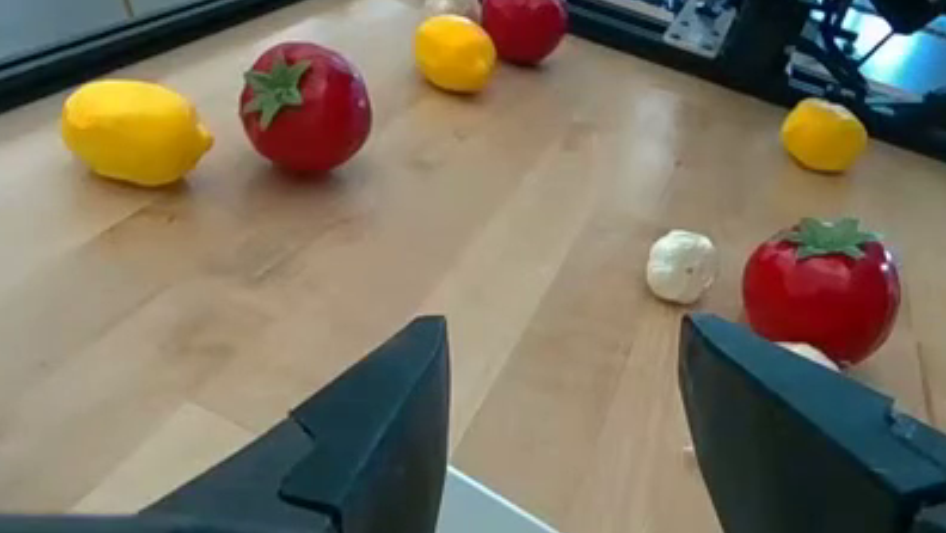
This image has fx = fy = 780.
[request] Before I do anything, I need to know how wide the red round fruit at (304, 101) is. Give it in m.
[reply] 0.065 m
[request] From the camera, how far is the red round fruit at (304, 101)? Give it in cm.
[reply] 38.3 cm
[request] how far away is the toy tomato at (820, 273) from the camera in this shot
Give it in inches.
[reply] 13.6 in
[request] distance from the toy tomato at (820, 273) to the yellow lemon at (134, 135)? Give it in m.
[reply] 0.320 m
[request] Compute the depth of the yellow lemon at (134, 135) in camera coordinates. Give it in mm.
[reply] 358 mm
